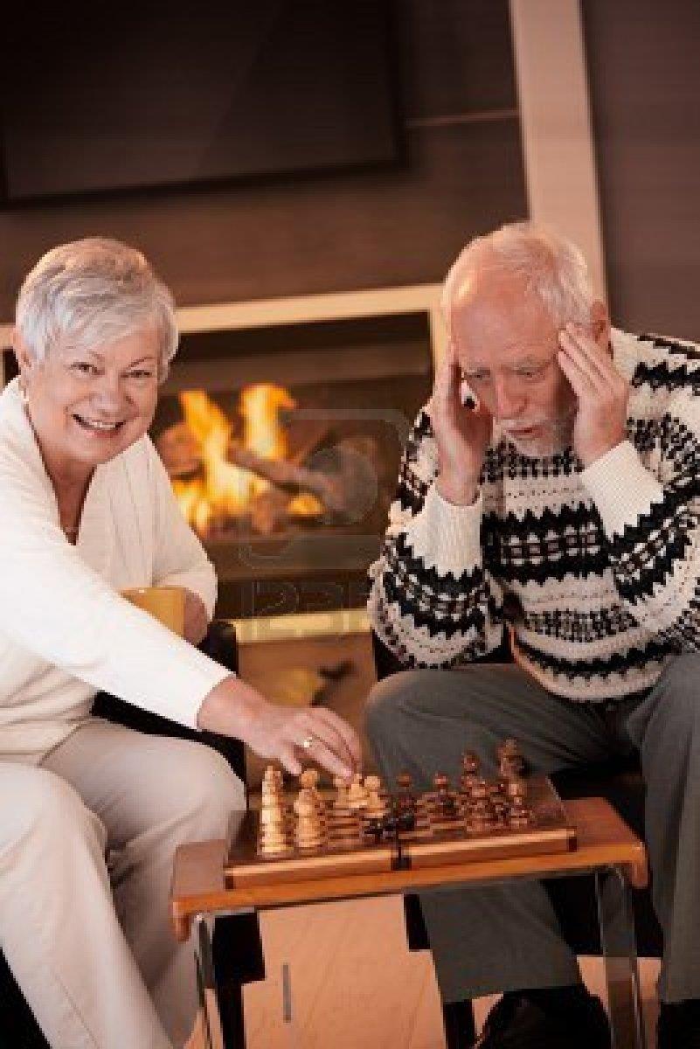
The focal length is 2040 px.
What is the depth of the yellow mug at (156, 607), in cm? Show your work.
Endpoints: (122, 596), (185, 596)
True span ≈ 8.0 cm
Span in pixels = 185 − 122 = 63 px
Distance from the camera = focal length × true span / span in pixels = 2040 × 8.0 / 63 = 259.0 cm
